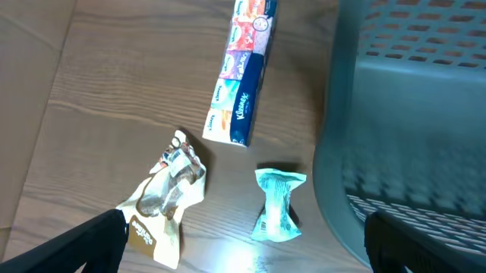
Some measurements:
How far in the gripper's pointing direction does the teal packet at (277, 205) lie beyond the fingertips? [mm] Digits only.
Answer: 228
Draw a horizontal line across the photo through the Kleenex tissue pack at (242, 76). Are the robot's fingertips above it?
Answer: no
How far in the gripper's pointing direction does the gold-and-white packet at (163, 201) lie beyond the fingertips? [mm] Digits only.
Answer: 274
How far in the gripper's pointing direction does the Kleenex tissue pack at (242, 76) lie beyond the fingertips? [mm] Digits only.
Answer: 348
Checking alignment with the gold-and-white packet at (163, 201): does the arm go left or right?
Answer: left
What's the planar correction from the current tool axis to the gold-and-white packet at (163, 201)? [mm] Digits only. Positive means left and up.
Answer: [145, -227]
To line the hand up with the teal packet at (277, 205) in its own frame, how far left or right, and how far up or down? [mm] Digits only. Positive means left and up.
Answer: [-51, -195]
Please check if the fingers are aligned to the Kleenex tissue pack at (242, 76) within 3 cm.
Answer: yes
